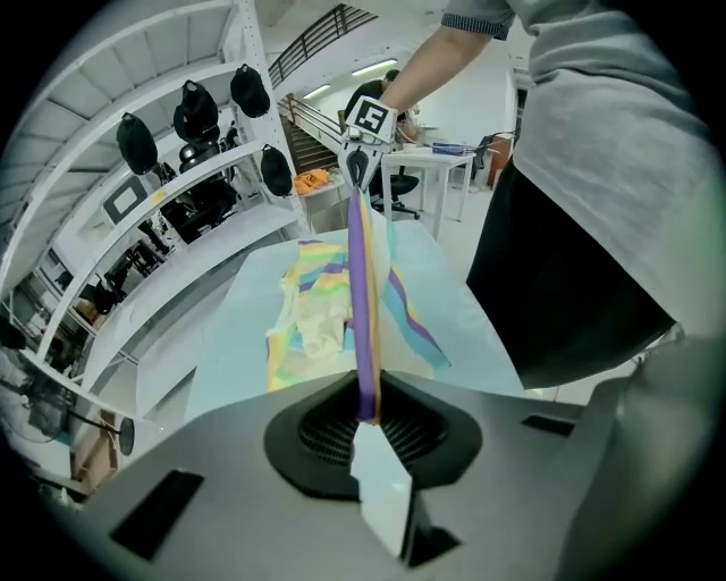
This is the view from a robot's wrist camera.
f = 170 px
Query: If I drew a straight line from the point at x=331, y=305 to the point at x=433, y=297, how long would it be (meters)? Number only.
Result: 0.204
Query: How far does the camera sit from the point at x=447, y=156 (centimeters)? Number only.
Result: 101.1
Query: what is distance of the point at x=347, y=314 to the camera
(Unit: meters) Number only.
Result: 0.314
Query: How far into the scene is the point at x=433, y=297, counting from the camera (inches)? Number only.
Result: 12.8
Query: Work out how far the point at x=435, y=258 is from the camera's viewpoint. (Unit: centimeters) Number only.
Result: 40.5
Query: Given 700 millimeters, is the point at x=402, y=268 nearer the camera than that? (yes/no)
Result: yes
